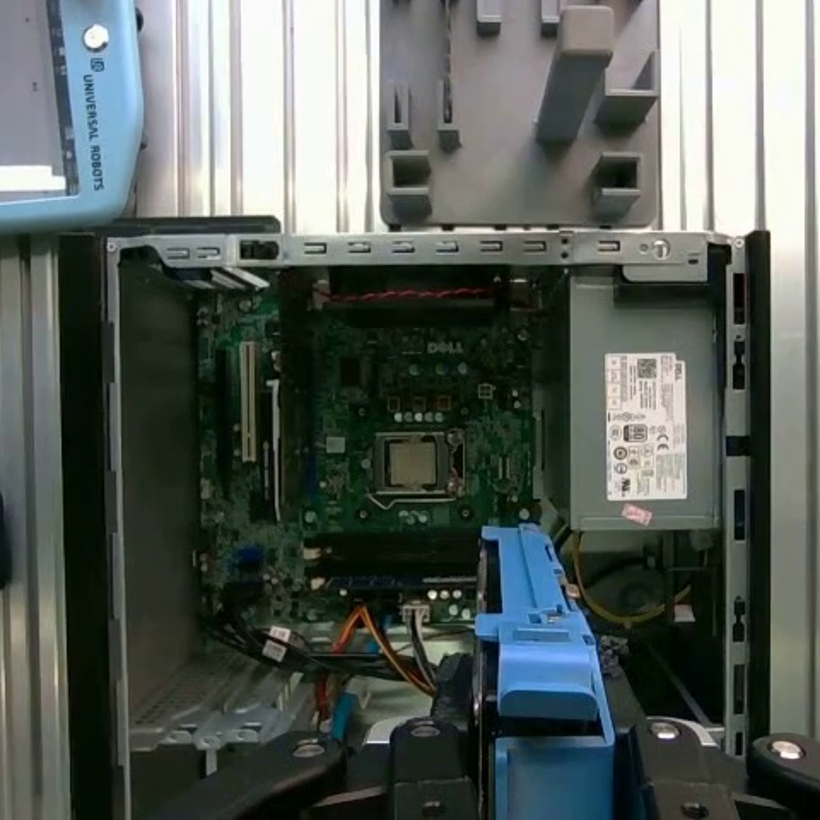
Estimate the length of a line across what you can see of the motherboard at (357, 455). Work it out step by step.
True size: about 24.3 cm
Opposite edges: (200, 455), (533, 455)
Size in the image = 533 - 200 = 333 px
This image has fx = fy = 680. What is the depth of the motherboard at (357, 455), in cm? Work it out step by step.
Distance from the camera = focal length * true size / size in the image = 680 * 24.3 / 333 = 49.6 cm
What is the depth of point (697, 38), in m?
0.511
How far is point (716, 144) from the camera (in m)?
0.513
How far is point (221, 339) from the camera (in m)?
0.490
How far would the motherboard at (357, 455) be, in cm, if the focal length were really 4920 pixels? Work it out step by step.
Distance from the camera = focal length * true size / size in the image = 4920 * 24.3 / 333 = 359.0 cm
